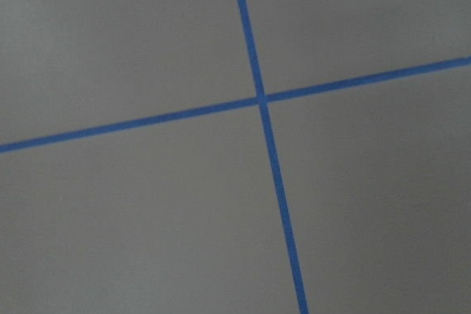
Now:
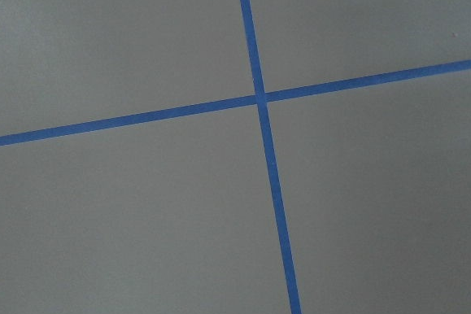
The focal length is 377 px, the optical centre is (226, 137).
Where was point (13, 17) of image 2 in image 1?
[35, 65]
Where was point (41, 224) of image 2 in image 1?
[66, 238]
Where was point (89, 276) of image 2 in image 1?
[107, 279]
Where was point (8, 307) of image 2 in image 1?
[42, 308]
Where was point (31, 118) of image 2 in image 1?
[54, 149]
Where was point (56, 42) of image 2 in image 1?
[72, 85]
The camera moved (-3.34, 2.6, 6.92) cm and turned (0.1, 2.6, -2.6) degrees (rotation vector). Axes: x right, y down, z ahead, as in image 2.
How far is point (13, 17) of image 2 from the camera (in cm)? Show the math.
In image 1: (35, 65)
Lens distortion: small
Without the rotation = (35, 65) rotated by (-0.1, -2.6, 2.6) degrees = (17, 55)
Parallax in y = 55 - 17 = 38 px
Pixels from centre = 55 - 137 = -82 px
Depth = (focal length * move down - pixels from centre * move ahead) / parallax = (377 * 2.6 - (-82) * 6.92) / 38 = (980.2 - (-567.44)) / 38 = 1547.64 / 38 = 40.7 cm
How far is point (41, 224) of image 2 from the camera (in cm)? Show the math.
In image 1: (66, 238)
Lens distortion: small
Without the rotation = (66, 238) rotated by (-0.1, -2.6, 2.6) degrees = (41, 233)
Parallax in y = 233 - 224 = 9 px, too small to triangulate
Depth by eye: about 39.4 cm
